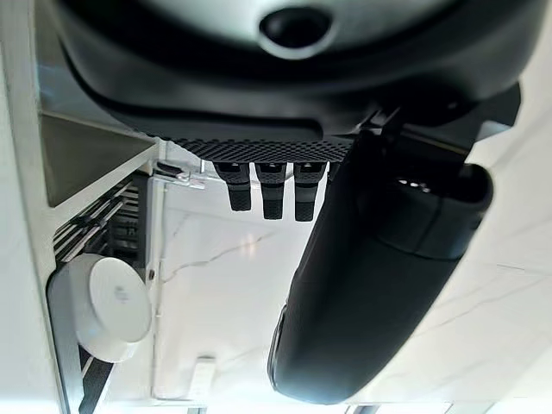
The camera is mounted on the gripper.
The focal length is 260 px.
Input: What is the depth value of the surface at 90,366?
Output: I'd say 355 mm.
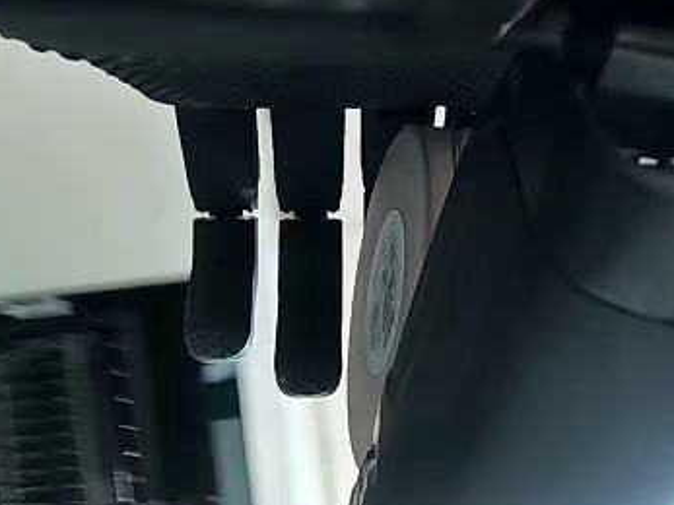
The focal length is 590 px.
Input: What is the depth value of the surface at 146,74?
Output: I'd say 85 mm.
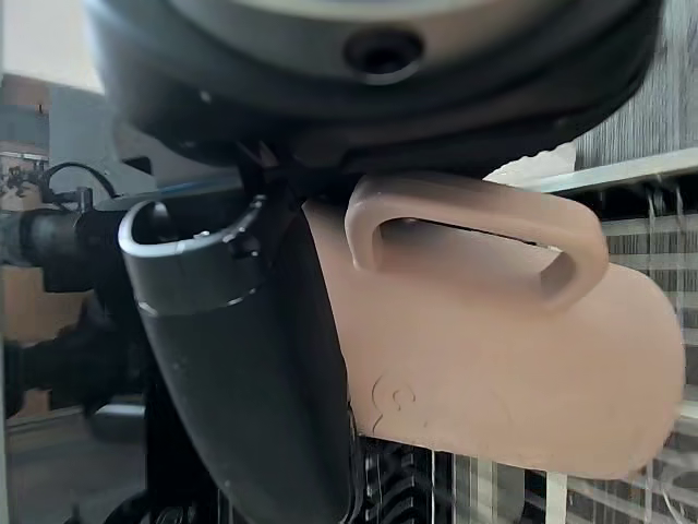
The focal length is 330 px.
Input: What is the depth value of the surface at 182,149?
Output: I'd say 53 mm.
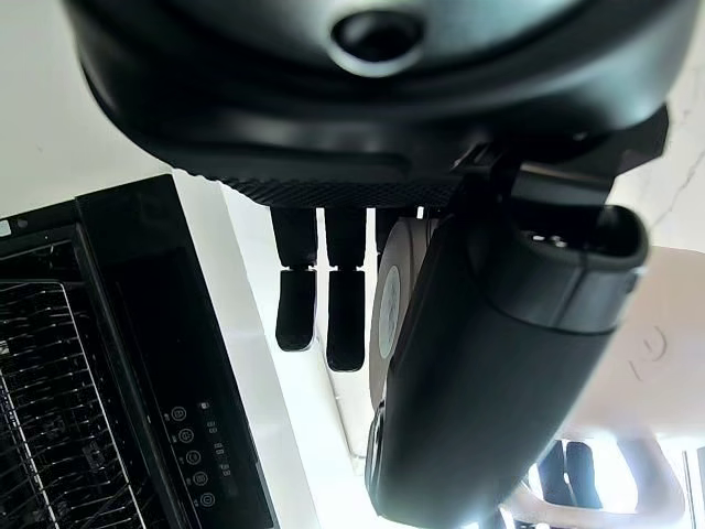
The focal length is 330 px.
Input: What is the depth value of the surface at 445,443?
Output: I'd say 70 mm.
